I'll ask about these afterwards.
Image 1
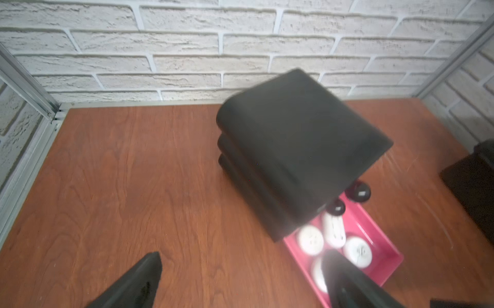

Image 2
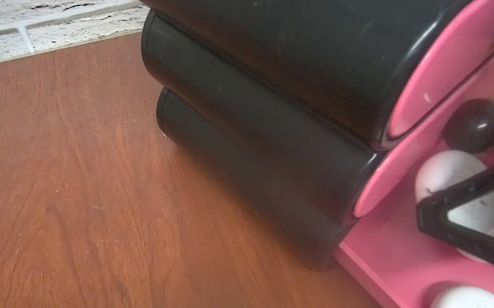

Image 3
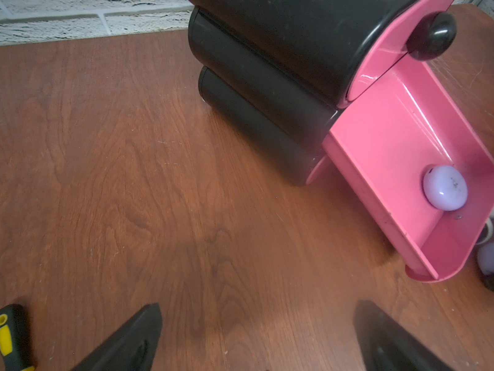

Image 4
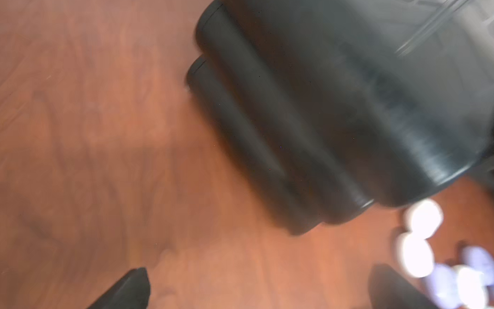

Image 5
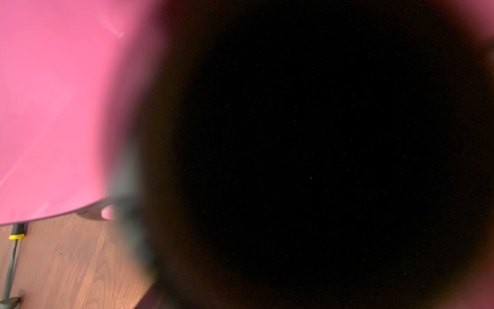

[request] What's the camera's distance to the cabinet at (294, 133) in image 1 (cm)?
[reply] 23.3 cm.
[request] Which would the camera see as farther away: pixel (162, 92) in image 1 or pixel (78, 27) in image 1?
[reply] Pixel (162, 92) in image 1.
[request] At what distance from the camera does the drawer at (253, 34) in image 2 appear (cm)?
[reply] 18.1 cm.
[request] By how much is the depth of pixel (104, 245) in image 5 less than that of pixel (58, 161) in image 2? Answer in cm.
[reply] 13.0 cm.
